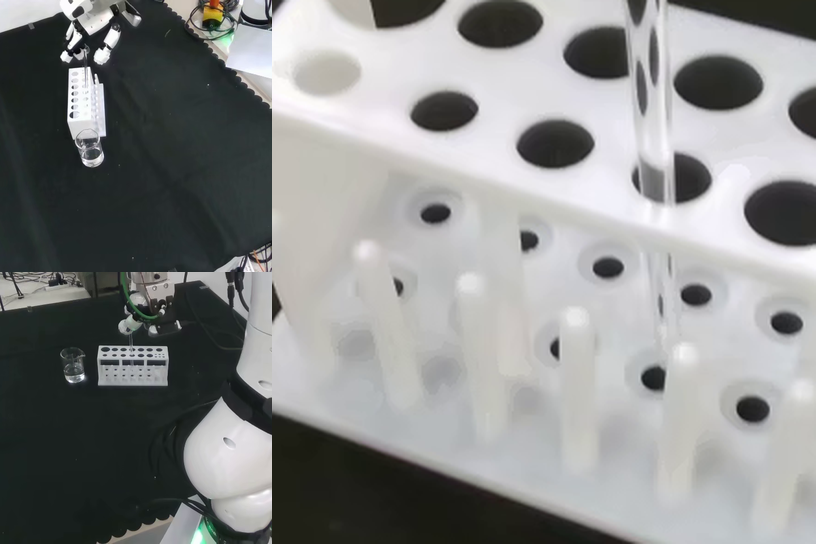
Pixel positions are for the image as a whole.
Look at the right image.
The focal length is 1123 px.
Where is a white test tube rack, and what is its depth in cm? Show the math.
Position in the image: (283, 172)
Edge pixels: (599, 530), (782, 33)
Size in pixels = √((782 - 599)² + (530 - 33)²) = 530 px
Actual size ≈ 13.3 cm
Distance = focal length × actual size / size in pixels = 1123 × 13.3 / 530 = 28.2 cm
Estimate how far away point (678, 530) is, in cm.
29.4
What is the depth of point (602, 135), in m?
0.26
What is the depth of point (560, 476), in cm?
30.3
